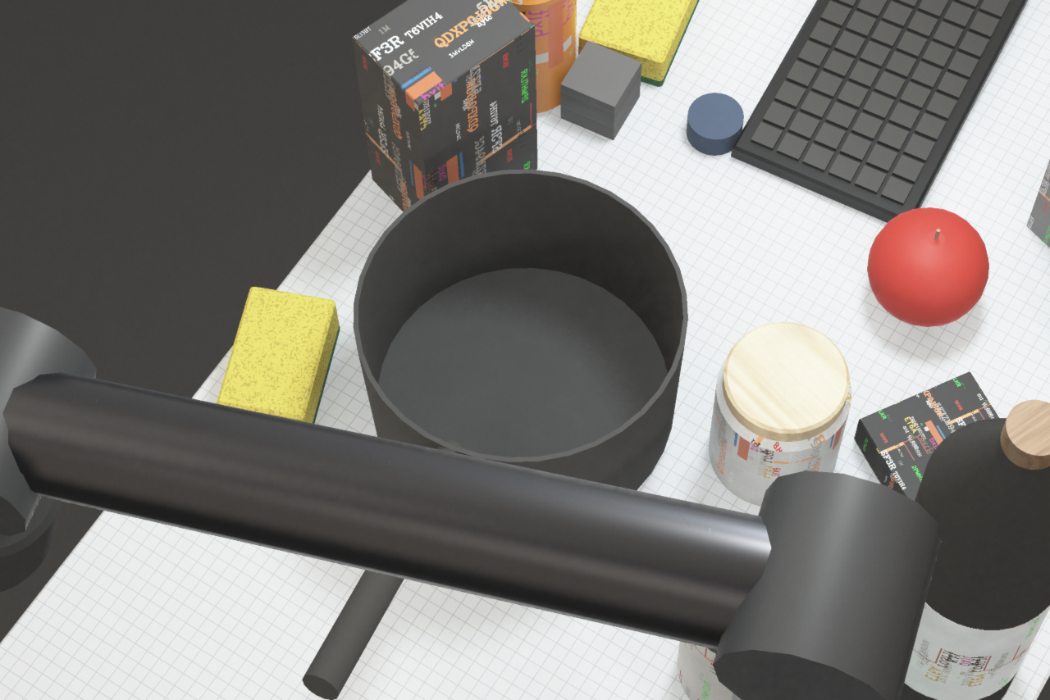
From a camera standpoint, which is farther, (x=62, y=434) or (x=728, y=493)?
(x=728, y=493)

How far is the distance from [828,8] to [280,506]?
876mm

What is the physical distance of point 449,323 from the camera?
1.454 m

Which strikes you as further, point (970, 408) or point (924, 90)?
point (924, 90)

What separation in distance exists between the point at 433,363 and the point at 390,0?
1.048 metres

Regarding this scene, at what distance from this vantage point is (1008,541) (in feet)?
3.638

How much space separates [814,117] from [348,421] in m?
0.380

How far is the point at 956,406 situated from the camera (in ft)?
4.565

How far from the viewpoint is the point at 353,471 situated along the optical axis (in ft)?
2.551

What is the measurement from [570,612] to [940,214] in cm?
72.1

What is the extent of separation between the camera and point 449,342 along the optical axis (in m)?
1.447

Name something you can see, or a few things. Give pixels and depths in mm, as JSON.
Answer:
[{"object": "block", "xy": [600, 90], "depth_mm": 1494}, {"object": "sponge", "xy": [281, 354], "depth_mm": 1407}]

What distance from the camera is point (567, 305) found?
145.9cm

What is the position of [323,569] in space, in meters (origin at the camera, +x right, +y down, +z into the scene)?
(-0.124, 0.136, 1.378)

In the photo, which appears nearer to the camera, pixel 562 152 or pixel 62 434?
pixel 62 434

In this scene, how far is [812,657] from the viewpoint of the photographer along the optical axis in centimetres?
70.6

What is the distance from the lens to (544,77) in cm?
149.3

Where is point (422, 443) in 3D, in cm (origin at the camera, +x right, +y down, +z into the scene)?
(-6.0, 5.5, 130.5)
